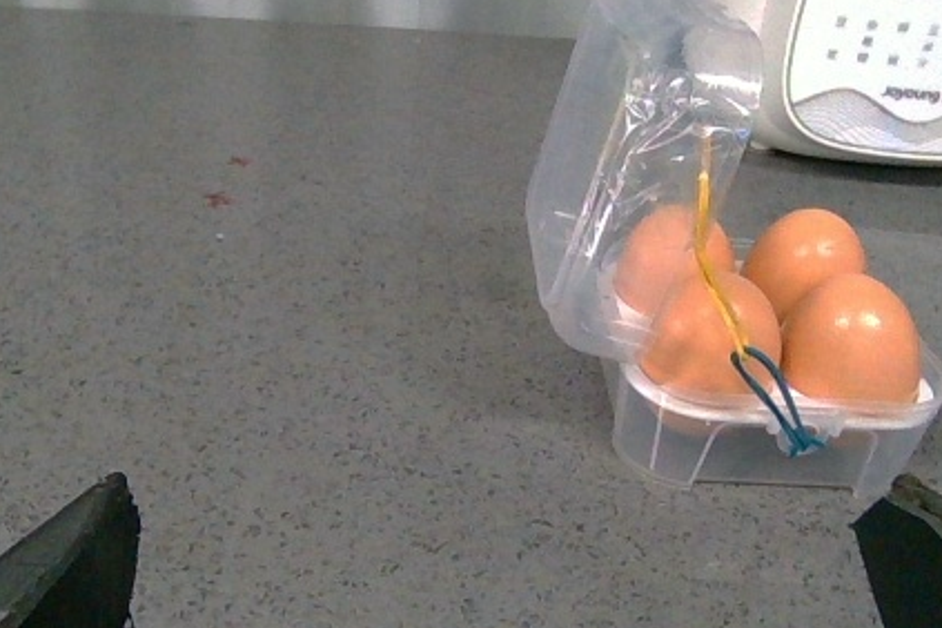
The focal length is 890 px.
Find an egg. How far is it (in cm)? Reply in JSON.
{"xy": [849, 335], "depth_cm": 25.5}
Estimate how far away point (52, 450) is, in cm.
27.8
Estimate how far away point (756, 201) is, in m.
0.477
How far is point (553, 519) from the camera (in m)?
0.261
